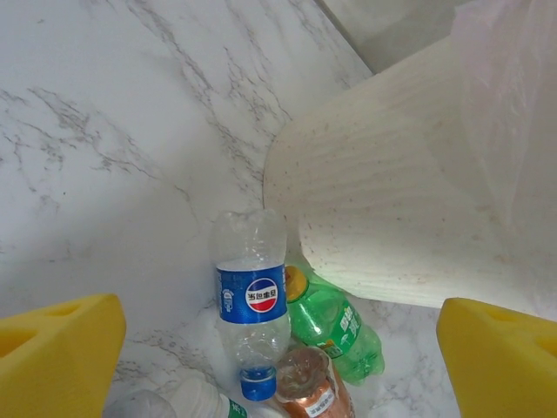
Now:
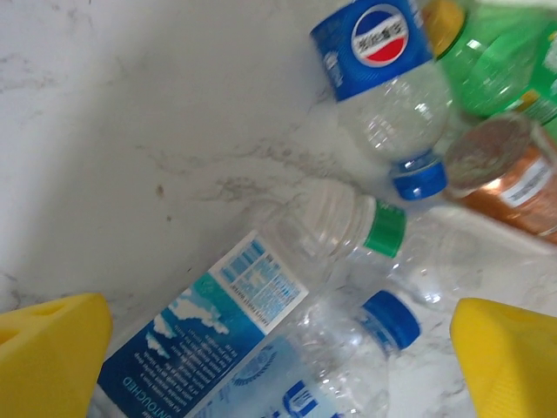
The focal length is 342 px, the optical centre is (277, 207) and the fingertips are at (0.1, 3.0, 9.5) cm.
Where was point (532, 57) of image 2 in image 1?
[334, 318]
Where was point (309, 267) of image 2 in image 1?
out of view
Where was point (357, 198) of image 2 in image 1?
[218, 401]
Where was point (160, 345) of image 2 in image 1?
out of view
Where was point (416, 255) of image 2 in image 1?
out of view
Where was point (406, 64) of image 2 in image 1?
[272, 315]
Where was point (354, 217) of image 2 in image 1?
[214, 416]
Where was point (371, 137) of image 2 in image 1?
[238, 352]
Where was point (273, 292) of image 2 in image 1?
out of view
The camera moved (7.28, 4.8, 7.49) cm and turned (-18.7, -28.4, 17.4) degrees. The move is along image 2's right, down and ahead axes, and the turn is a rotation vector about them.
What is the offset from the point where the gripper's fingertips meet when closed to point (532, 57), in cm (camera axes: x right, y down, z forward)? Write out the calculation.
Same point in image 1: (334, 318)
Lens distortion: small
Without the rotation = (334, 318) rotated by (18.7, 28.4, -17.4) degrees = (556, 159)
Parallax in y = 159 − 57 = 102 px
Pixels from centre = 159 − 207 = -48 px
Depth = (focal length × move down − pixels from centre × move ahead) ÷ parallax = (342 × 4.8 − (-48) × 7.49) ÷ 102 = (1641.6 − (-359.52)) ÷ 102 = 2001.12 ÷ 102 = 19.6 cm
Right of the camera ≈ 14.8 cm
Down from the camera ≈ -8.7 cm
From the fingertips = (right, down, depth) − fingertips = (14.8, -8.7, 19.6) − (0.1, 3.0, 9.5) = (14.7, -11.7, 10.1) cm
Between the fingers? no
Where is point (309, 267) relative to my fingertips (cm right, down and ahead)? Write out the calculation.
Same point in image 1: out of view, so can't triangulate
Depth ≈ 16.8 cm
Right of the camera = (x − centre x) × depth ÷ focal length = (309 − 277) × 16.8 ÷ 342 = 1.6 cm
Down from the camera = (y − centre y) × depth ÷ focal length = (267 − 207) × 16.8 ÷ 342 = 2.9 cm
From the fingertips = (right, down, depth) − fingertips = (1.6, 2.9, 16.8) − (0.1, 3.0, 9.5) = (1.5, -0.1, 7.3) cm
Between the fingers? no
